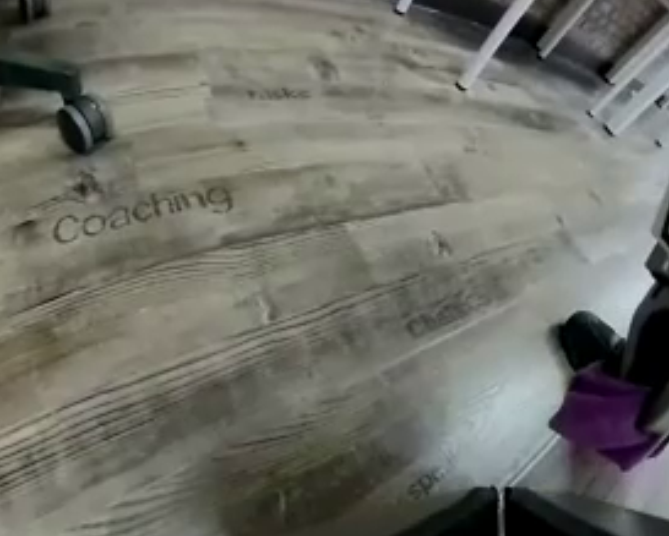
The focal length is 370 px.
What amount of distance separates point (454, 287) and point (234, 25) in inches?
25.14

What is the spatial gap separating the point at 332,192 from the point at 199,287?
8.60 inches

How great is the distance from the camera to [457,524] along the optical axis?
0.234 feet

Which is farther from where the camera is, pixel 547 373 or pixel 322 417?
pixel 547 373

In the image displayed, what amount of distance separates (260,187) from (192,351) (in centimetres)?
22.5

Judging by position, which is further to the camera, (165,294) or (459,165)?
(459,165)

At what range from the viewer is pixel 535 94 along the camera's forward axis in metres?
0.99

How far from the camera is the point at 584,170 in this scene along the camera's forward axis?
843mm

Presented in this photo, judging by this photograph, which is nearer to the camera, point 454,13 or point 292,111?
point 292,111

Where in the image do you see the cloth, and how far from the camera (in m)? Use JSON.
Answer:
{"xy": [601, 414], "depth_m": 0.204}

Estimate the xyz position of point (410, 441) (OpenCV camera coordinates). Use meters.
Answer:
(0.070, 0.185, 0.369)

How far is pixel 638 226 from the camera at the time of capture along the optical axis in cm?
80.3

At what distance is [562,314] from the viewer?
1.740ft

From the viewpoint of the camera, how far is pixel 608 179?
874 millimetres

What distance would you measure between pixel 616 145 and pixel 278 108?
1.19 meters

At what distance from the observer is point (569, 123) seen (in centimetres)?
97.8

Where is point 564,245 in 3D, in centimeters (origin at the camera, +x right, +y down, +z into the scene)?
(44.0, -5.3, 63.3)

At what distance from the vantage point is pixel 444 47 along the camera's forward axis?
929mm
